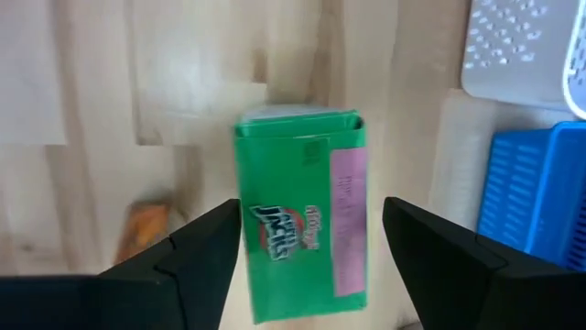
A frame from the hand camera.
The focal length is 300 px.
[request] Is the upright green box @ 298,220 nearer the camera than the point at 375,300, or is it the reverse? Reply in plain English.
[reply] It looks like the upright green box @ 298,220 is nearer.
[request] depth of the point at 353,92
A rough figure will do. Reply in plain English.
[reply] Estimated at 21 cm.
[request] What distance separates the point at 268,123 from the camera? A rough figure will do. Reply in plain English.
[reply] The depth is 9 cm.
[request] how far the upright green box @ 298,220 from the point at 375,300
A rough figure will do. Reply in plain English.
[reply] About 20 cm.
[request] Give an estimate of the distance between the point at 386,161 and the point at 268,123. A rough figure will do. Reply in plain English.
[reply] The distance is about 16 cm.
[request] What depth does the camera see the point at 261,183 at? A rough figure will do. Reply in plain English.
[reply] It's about 9 cm away.
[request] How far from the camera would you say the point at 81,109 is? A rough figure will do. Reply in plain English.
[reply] Approximately 19 cm.
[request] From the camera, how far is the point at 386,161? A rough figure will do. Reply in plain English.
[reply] Close to 23 cm.
